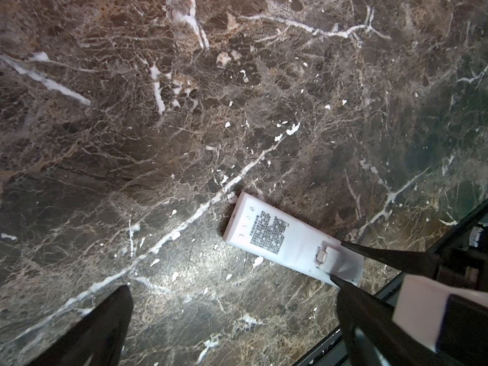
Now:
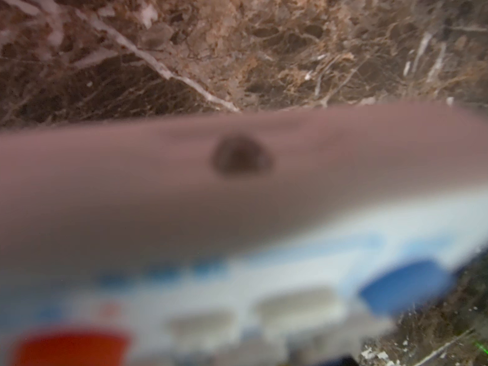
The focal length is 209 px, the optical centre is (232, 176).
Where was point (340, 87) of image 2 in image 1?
out of view
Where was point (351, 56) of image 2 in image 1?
out of view
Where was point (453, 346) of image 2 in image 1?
[420, 179]
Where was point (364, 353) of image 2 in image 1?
[361, 162]
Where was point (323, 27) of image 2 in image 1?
out of view
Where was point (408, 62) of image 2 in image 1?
out of view
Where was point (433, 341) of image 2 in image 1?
[405, 168]
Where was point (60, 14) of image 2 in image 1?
out of view
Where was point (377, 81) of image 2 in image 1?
out of view
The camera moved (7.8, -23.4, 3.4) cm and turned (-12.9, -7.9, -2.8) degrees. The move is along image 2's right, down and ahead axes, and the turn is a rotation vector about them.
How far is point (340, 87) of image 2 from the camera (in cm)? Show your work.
Match in image 1: out of view, so can't triangulate
Depth ≈ 13.2 cm
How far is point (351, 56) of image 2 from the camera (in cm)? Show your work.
Match in image 1: out of view, so can't triangulate
Depth ≈ 12.9 cm
